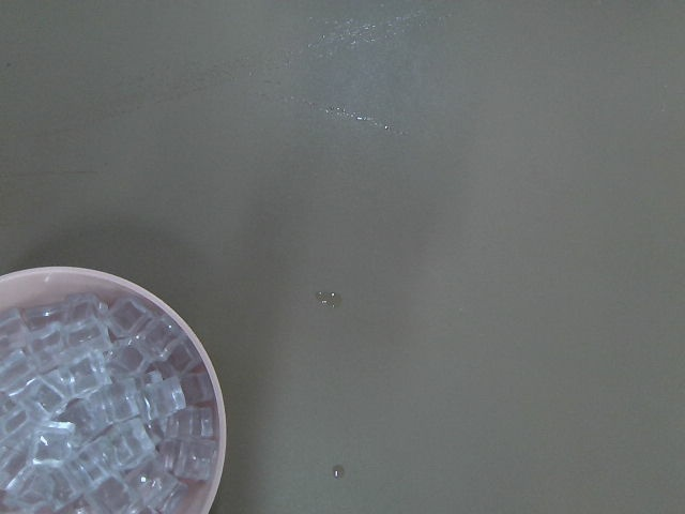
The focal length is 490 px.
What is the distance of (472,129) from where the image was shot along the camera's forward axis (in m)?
0.426

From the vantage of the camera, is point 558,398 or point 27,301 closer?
point 27,301

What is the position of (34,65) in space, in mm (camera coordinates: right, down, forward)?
(-253, -155, 403)

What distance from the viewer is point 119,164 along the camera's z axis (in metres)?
0.399

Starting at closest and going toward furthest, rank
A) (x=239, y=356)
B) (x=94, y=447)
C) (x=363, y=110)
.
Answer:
1. (x=94, y=447)
2. (x=239, y=356)
3. (x=363, y=110)

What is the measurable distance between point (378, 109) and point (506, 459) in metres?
0.306

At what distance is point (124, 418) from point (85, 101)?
255mm

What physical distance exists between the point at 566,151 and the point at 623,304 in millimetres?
139

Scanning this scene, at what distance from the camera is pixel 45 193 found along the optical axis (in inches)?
15.43

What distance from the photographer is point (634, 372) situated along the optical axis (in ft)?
1.352

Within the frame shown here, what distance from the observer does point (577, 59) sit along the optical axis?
1.449 ft

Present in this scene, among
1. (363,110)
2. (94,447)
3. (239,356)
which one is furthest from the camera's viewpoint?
(363,110)

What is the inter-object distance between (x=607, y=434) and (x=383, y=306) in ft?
0.693

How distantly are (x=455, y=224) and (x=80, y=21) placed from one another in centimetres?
35.5

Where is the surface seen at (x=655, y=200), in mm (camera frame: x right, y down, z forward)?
(272, -48, 431)

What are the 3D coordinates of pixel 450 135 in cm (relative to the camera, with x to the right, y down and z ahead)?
(9.1, -10.3, 42.4)

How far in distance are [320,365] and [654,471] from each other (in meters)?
0.288

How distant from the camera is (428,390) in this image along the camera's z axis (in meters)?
0.398

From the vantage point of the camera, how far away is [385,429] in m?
0.392

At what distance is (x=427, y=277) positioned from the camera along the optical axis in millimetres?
408

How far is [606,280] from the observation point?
1.376ft

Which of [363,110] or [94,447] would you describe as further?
[363,110]

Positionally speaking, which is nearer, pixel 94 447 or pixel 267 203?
pixel 94 447
